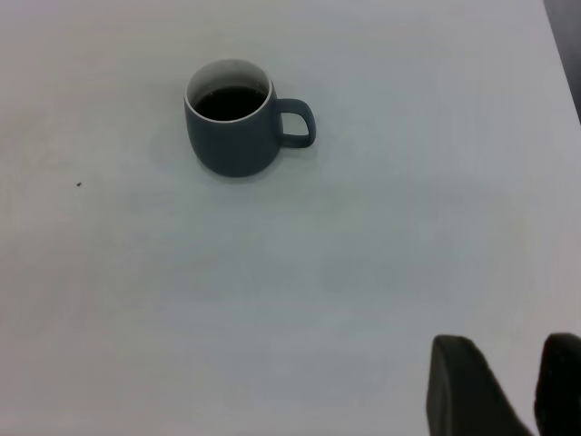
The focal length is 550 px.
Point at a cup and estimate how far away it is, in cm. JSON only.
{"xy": [231, 136], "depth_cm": 51.6}
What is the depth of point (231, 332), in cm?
50.1
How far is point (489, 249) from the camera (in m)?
0.55
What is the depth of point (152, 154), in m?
0.60
